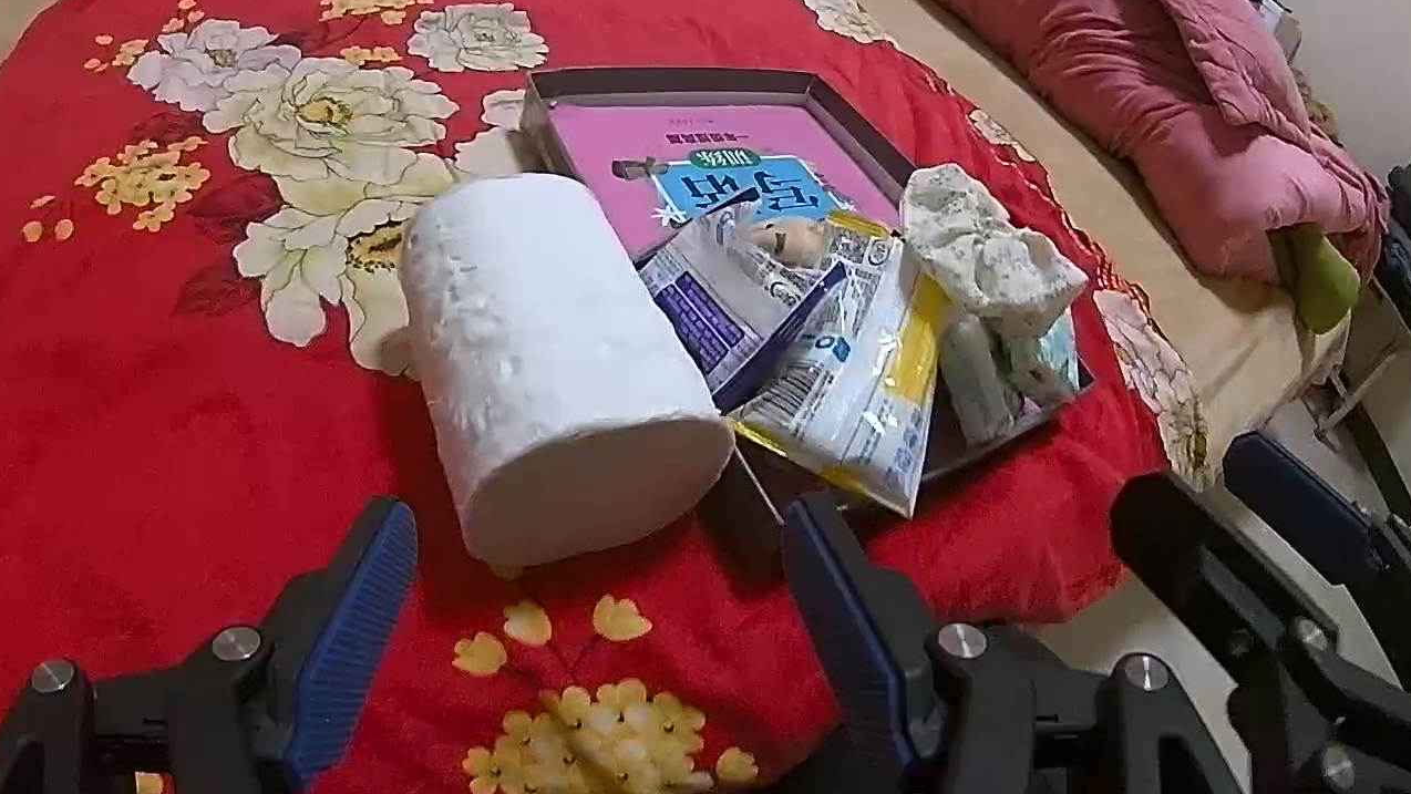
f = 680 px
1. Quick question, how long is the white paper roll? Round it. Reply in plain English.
Around 6 inches long.
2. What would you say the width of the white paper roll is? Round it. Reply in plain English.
3 inches wide.
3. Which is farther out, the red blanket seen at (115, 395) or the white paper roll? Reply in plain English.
It's the red blanket.
